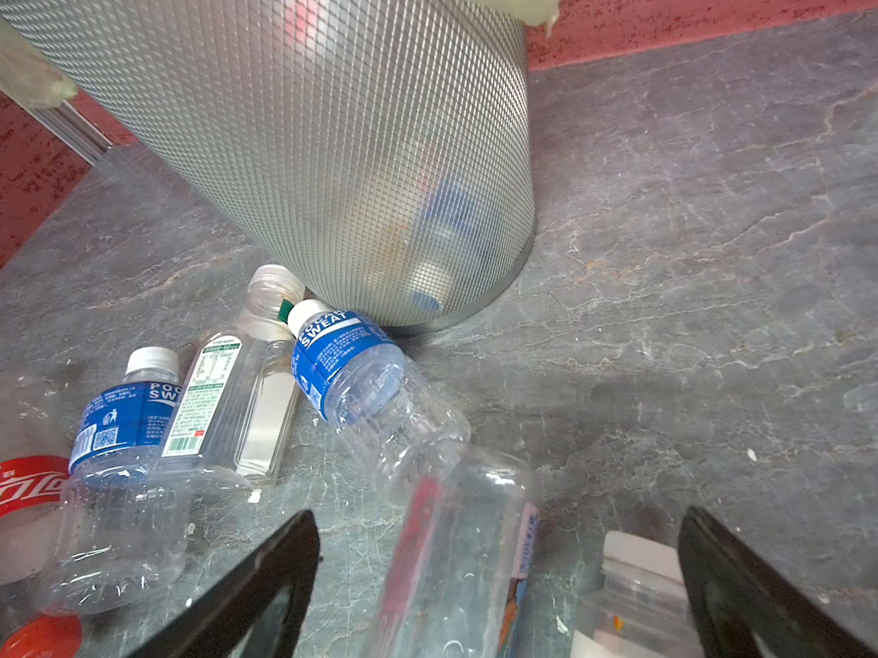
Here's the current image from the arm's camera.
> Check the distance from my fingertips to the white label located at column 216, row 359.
24.8 cm.
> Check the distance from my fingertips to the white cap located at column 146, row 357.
33.3 cm.
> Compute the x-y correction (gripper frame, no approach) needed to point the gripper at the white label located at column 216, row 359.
Left 18.7 cm / down 4.9 cm.
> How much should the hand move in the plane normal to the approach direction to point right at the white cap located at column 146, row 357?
Left 26.7 cm / down 6.7 cm.
